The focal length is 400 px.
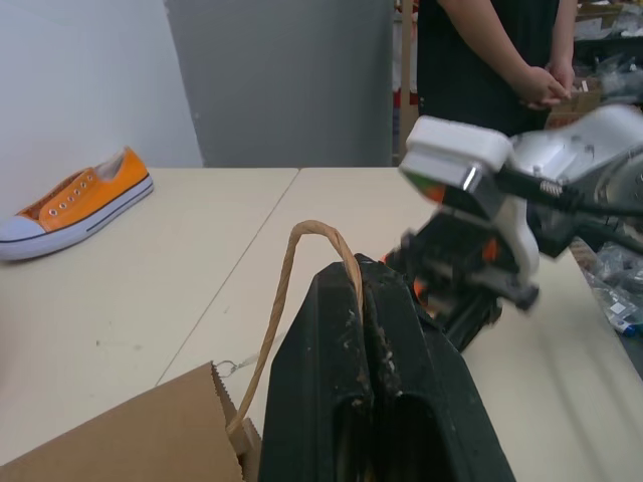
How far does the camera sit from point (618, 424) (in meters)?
0.27

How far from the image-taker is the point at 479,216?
0.19 m

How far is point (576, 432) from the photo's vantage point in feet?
0.89

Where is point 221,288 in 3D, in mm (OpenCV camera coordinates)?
(-113, 50, 441)

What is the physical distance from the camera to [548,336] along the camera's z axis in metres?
0.34

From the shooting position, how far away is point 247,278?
1.479 feet

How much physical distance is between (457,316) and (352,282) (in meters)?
0.16

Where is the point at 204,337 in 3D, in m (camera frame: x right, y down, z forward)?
(-0.114, 0.090, 0.379)

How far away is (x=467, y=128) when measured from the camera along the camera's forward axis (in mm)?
160

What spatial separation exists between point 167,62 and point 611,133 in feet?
2.96

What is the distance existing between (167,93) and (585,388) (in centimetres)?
92.8

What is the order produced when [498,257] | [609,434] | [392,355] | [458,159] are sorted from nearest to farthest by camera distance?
[392,355], [458,159], [498,257], [609,434]

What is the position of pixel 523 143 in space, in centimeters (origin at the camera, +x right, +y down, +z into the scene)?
(12.3, -6.2, 24.3)

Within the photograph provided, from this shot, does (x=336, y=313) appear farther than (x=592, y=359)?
No

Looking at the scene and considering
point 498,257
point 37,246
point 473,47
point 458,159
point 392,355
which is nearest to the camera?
point 392,355

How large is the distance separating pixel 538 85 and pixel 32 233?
98.6cm

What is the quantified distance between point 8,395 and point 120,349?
0.303ft

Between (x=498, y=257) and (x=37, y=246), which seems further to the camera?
(x=37, y=246)

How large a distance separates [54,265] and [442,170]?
53.6 centimetres

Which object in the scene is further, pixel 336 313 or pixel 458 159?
pixel 458 159

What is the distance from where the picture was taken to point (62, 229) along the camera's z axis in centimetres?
53.7

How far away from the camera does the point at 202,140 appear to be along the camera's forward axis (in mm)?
1029

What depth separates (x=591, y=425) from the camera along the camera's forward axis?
10.76 inches
